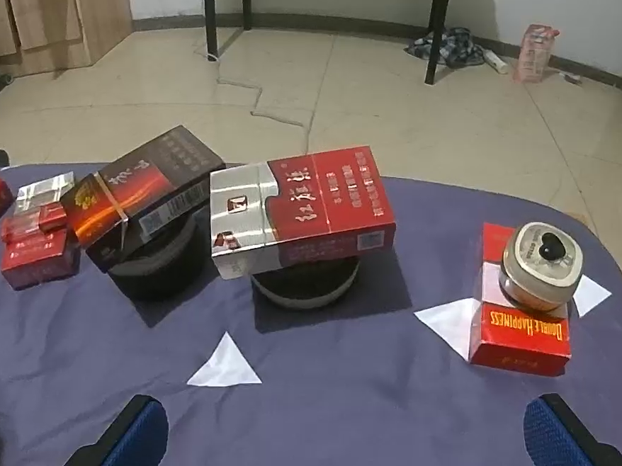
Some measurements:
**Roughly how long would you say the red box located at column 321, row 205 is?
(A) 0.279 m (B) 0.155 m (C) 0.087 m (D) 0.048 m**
C

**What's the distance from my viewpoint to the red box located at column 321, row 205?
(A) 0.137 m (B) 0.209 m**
B

